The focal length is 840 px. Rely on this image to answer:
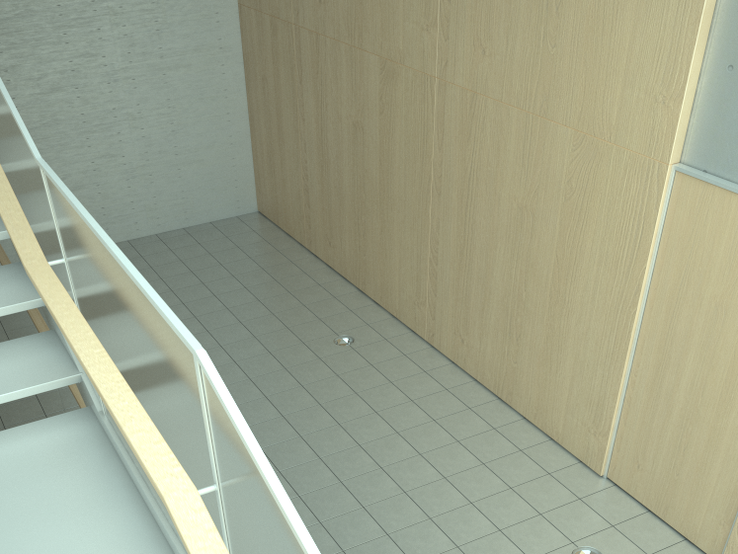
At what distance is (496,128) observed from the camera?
6.14m

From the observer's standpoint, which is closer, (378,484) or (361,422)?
(378,484)

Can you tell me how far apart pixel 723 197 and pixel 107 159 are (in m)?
6.56

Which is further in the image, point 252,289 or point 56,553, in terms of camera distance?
point 252,289

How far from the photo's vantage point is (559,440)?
6.04 metres

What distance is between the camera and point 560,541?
510 centimetres

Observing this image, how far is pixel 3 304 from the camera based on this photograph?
12.9 ft

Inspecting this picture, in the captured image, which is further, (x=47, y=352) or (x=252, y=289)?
(x=252, y=289)

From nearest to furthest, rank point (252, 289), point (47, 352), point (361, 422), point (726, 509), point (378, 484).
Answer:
point (47, 352) < point (726, 509) < point (378, 484) < point (361, 422) < point (252, 289)

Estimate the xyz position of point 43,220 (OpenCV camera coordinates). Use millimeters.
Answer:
(-1255, -210, 3430)

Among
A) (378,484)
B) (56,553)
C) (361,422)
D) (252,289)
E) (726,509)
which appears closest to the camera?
(56,553)

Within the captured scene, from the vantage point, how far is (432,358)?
7.23 meters

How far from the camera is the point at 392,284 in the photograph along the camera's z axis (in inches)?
308

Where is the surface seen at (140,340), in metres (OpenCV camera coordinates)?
(-0.64, 0.17, 2.39)

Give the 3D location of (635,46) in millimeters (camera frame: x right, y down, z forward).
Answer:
(1365, -1110, 4992)

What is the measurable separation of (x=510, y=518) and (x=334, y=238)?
4.08 m

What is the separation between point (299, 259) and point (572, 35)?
4.33 meters

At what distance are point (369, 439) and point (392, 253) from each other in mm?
2067

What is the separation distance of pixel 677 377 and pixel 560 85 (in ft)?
6.00

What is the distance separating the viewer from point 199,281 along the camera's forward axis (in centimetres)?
871

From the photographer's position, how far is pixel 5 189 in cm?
336

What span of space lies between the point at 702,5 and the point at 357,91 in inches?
140

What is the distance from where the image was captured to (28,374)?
3660 millimetres
